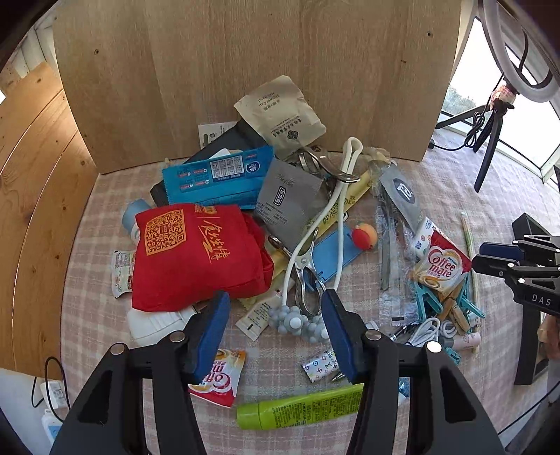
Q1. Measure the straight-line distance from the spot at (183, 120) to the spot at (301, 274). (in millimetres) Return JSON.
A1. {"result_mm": 235}

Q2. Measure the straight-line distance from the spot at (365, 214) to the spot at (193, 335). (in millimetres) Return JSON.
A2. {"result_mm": 223}

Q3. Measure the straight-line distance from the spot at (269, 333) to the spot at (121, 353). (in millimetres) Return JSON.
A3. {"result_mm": 147}

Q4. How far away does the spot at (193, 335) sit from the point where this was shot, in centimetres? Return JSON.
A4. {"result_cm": 7.5}

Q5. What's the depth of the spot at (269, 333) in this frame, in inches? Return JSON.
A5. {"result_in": 7.3}

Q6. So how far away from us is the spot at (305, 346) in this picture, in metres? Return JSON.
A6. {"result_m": 0.181}

